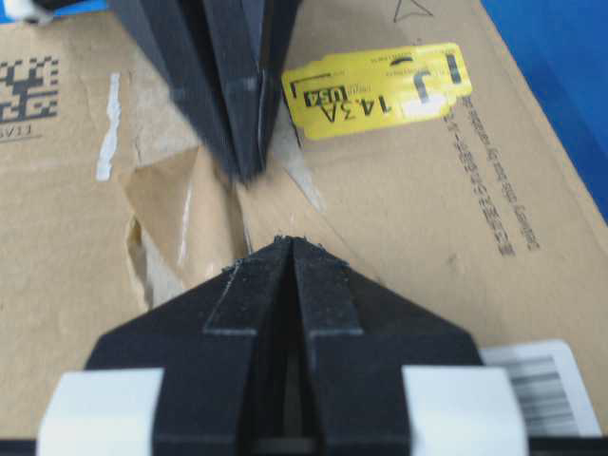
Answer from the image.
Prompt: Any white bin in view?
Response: no

